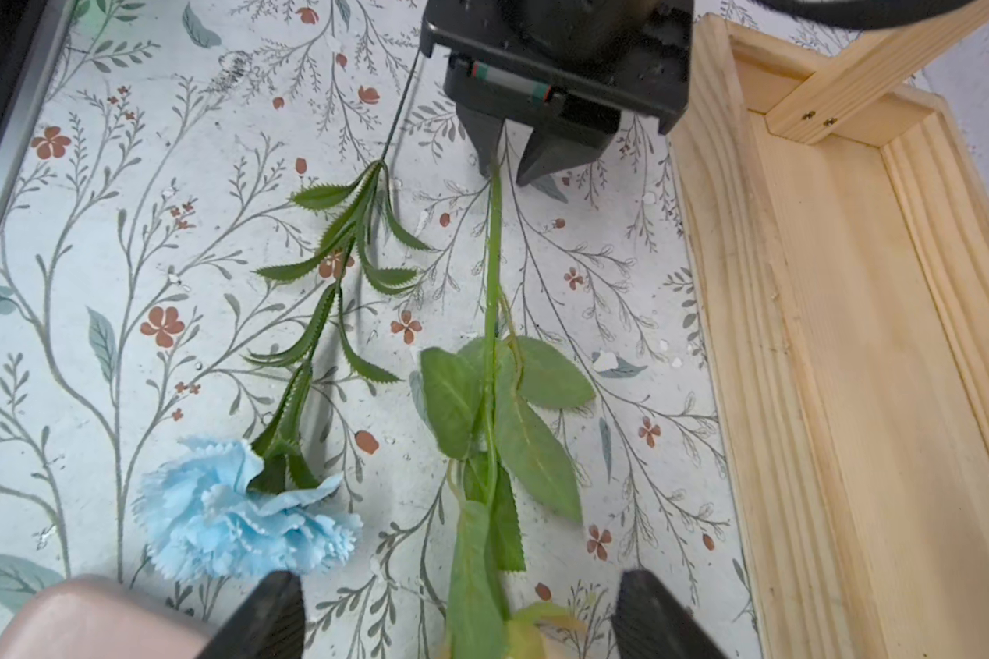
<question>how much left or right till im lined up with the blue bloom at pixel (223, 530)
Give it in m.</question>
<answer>I'd say 0.074 m to the left.</answer>
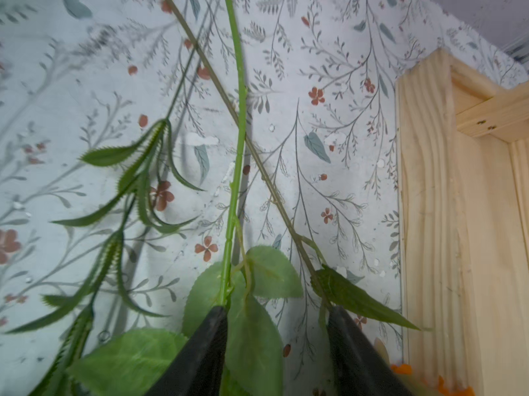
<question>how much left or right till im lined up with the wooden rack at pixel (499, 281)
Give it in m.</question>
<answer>I'd say 0.266 m to the right.</answer>
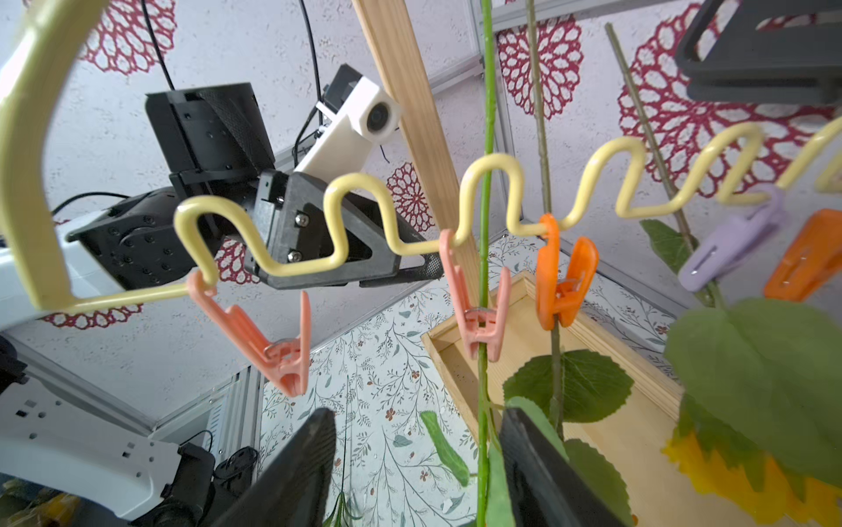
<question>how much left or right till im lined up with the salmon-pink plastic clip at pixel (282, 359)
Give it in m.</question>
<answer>I'd say 0.064 m to the left.</answer>
